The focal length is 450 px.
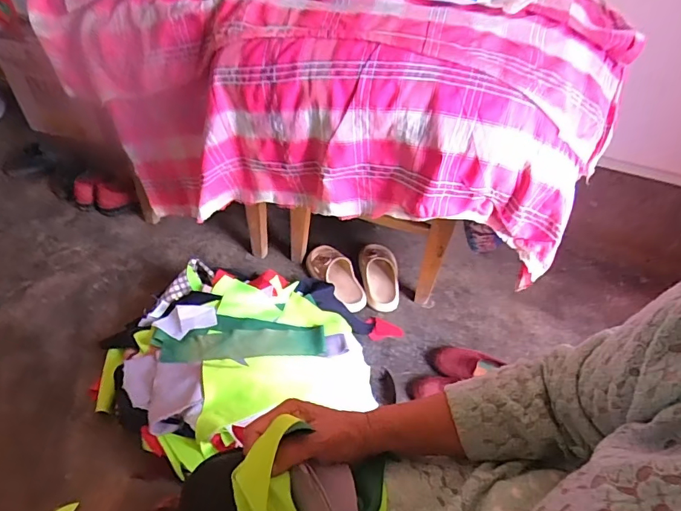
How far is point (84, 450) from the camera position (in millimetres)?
841

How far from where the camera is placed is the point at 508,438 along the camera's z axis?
1.309 feet

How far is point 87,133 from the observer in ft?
5.14

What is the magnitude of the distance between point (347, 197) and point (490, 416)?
515mm

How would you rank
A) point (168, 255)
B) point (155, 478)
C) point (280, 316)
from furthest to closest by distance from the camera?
1. point (168, 255)
2. point (280, 316)
3. point (155, 478)

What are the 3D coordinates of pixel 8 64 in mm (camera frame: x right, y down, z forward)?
(-1029, -589, 1421)

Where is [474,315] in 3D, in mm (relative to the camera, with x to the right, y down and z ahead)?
(333, 152, 1118)

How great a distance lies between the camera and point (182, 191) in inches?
43.41

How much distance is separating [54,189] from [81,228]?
0.22m

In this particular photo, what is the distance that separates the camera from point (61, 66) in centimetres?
101.5

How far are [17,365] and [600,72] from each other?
1.26 m

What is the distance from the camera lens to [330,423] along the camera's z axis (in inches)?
15.13

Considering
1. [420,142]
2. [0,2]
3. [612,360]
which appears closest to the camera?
[612,360]

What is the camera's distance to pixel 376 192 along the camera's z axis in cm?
81.8

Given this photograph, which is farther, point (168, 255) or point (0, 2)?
point (0, 2)

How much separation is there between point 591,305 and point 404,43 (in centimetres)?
83.8

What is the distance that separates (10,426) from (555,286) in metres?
1.29

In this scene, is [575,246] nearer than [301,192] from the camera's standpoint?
No

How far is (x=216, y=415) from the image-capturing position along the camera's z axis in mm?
796

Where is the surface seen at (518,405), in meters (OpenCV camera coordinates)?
(0.158, 0.134, 0.395)

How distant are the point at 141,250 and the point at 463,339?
86.6 cm

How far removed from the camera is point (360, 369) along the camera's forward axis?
35.89 inches

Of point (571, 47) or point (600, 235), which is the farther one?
point (600, 235)
